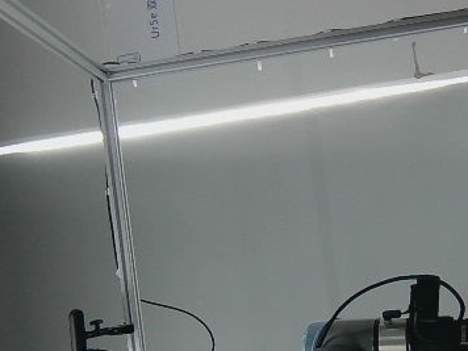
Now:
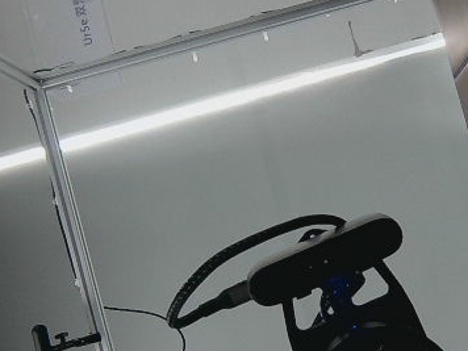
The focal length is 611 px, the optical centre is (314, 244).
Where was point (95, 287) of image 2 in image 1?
[135, 279]
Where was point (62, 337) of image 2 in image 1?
[97, 324]
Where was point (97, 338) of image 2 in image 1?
[131, 329]
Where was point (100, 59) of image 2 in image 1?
[168, 58]
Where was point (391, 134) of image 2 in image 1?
[441, 159]
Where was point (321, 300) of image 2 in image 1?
moved
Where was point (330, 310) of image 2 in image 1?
moved
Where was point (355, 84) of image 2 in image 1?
[411, 106]
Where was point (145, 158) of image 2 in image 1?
[195, 154]
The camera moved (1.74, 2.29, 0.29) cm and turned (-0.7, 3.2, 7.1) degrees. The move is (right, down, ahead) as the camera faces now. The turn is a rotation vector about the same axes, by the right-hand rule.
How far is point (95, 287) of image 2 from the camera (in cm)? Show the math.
Match in image 1: (135, 279)
Lens distortion: small
Corrected for the turn = (135, 279) rotated by (0.7, -3.2, -7.1) degrees = (103, 296)
Disparity in y = 296 - 287 = 9 px, too small to triangulate
Depth by eye ~ 141.4 cm
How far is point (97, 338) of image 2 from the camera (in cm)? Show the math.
Match in image 1: (131, 329)
Lens distortion: small
Corrected for the turn = (131, 329) rotated by (0.7, -3.2, -7.1) degrees = (105, 347)
Disparity in y = 347 - 338 = 9 px, too small to triangulate
Depth by eye ~ 140.4 cm
